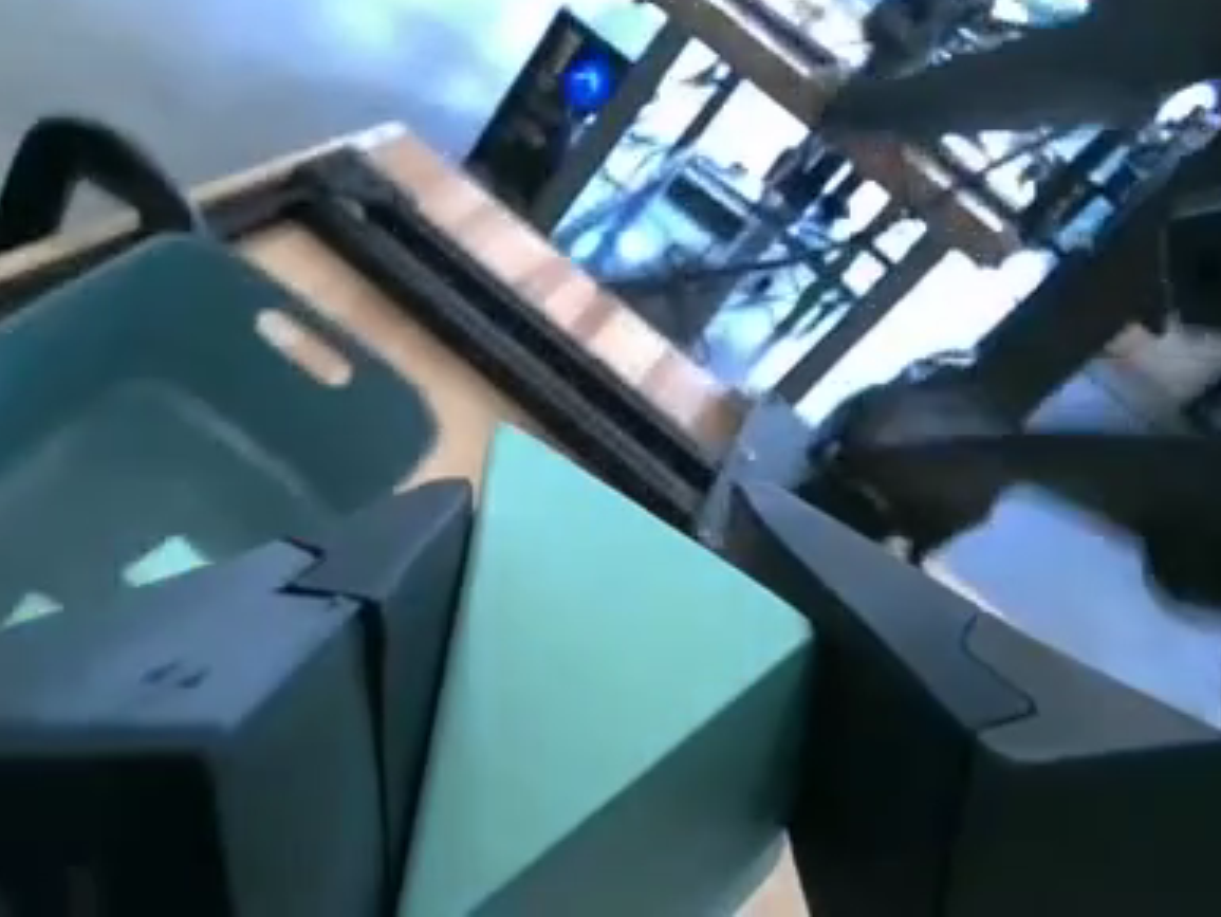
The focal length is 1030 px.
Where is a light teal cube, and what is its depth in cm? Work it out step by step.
Position in the image: (588, 696)
Edges: (448, 671), (800, 740)
Size in pixels = √((800 - 448)² + (740 - 671)²) = 359 px
Real size ≈ 2.9 cm
Distance = focal length · real size / size in pixels = 1030 · 2.9 / 359 = 8.3 cm
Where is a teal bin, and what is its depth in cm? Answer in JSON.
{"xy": [115, 439], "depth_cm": 43.5}
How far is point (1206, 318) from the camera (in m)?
0.167
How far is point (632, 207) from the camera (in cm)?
272.2
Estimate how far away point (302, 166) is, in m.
0.631
